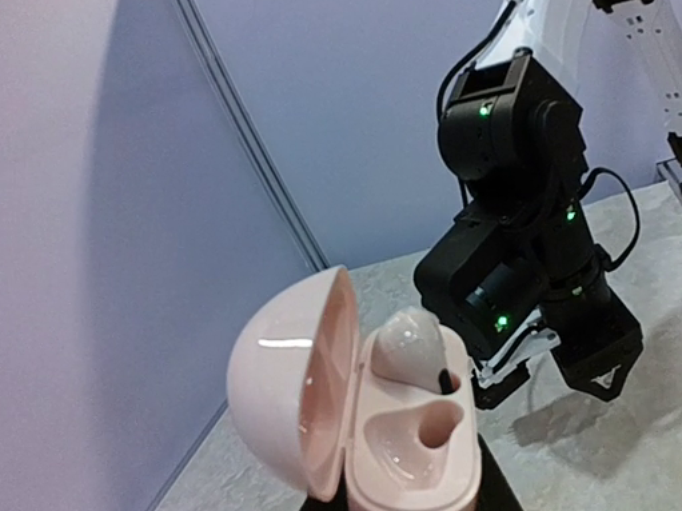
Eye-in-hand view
Operator: For my lab report, what is the width of the earbud at (407,355)?
Robot: Approximately 1.3 cm
Operator: Report the depth value at the pink charging case at (319,419).
Robot: Approximately 6.7 cm
Operator: How far is the earbud at (407,355) away from the pink charging case at (319,419)?
Robot: Approximately 1.9 cm
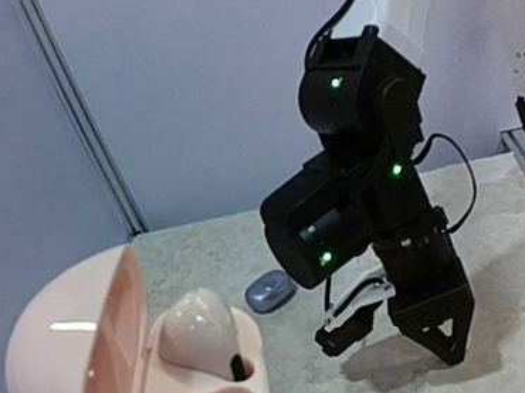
Operator: Report the depth value at the earbud at (197,339).
Robot: Approximately 7.7 cm
